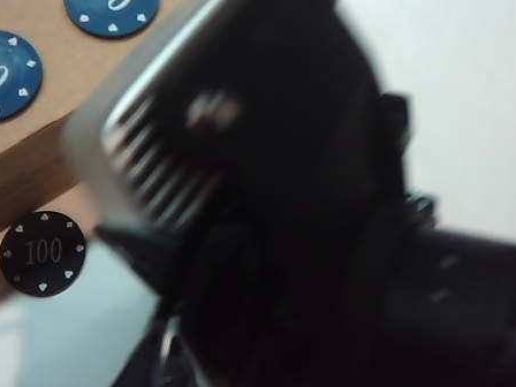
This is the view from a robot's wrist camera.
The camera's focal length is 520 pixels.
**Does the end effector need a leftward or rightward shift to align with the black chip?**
left

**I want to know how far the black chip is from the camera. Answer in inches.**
approximately 10 inches

